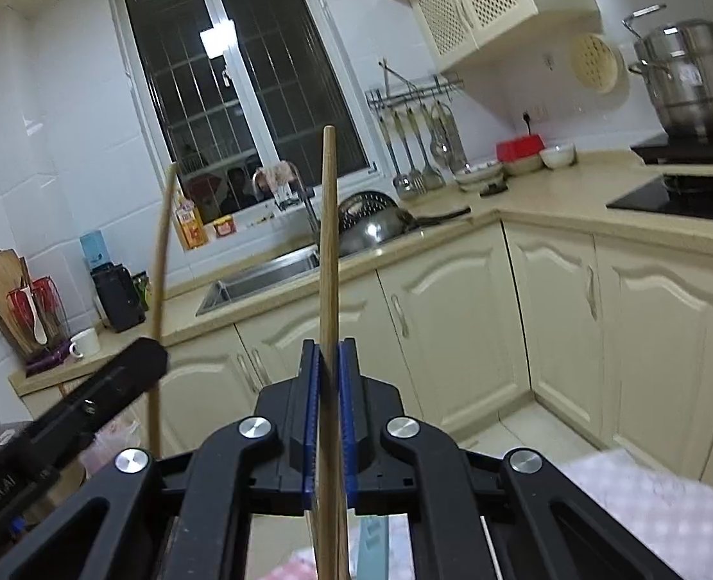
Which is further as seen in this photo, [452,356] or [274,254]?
[274,254]

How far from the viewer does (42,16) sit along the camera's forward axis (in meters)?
1.067

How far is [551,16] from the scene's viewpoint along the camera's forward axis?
91.4cm

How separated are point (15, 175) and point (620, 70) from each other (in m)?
2.303

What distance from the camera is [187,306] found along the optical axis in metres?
1.304

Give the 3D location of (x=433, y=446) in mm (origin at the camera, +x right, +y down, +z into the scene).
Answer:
(17, 33, 79)

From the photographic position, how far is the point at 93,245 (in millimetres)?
1338

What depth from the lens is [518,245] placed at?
3.760ft

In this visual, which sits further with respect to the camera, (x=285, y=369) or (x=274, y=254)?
(x=274, y=254)

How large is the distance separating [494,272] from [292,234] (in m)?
0.843

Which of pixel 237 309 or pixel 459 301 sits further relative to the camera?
pixel 459 301

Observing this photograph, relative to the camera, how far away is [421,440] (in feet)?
0.264

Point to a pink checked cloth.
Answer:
[711, 536]

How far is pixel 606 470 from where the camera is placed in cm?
31.6

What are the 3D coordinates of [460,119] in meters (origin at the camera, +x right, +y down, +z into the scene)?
(0.489, -0.767, 1.658)

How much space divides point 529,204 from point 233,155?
1.207m

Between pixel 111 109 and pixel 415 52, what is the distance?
136.7cm

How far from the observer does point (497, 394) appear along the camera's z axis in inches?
53.52
